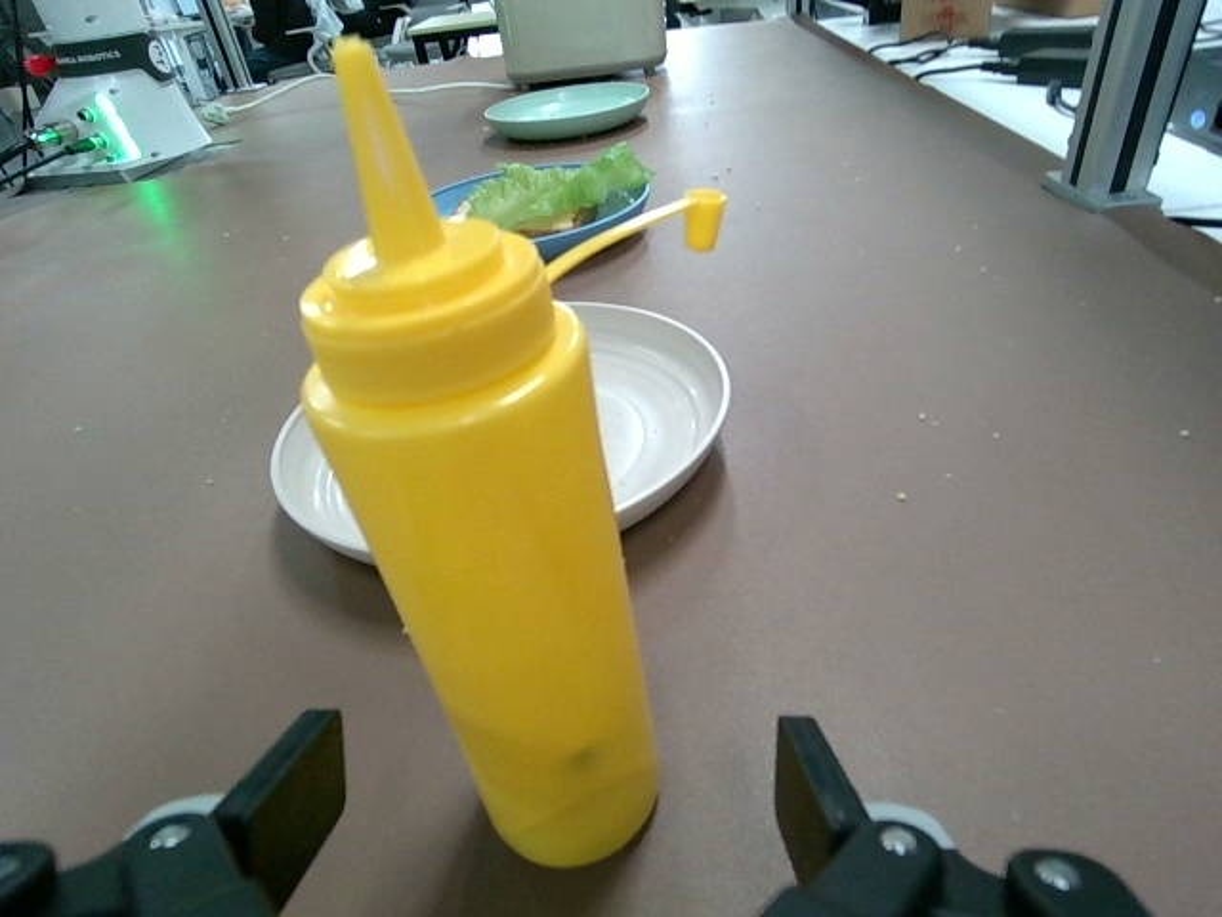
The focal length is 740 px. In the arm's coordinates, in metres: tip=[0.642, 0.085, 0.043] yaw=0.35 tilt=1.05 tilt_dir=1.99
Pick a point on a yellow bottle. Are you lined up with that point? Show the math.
Yellow bottle: pixel (447, 390)
Spot straight below the gripper: (567, 730)
Offset right in the image ≈ -0.001 m
Offset up in the image ≈ -0.006 m (measured in the arm's xy plane; from this camera angle, the point appears above the landing spot)
Image right, in the arm's axes = (cos(yaw), sin(yaw)) = (cos(0.35), sin(0.35)) = (0.939, 0.343)
Image up, in the arm's axes = (-sin(yaw), cos(yaw)) = (-0.343, 0.939)
Move = offset right * image right + offset up * image up = -0.001 * (0.939, 0.343) + (-0.006) * (-0.343, 0.939) = (0.001, -0.006) m
Target = tip + move = (0.642, 0.085) + (0.001, -0.006) = (0.643, 0.079) m
Length of the move = sqrt(0.001^2 + (-0.006)^2) = 0.006 m
Lined up (within 0.02 m)? 0.006 < 0.02, so yes
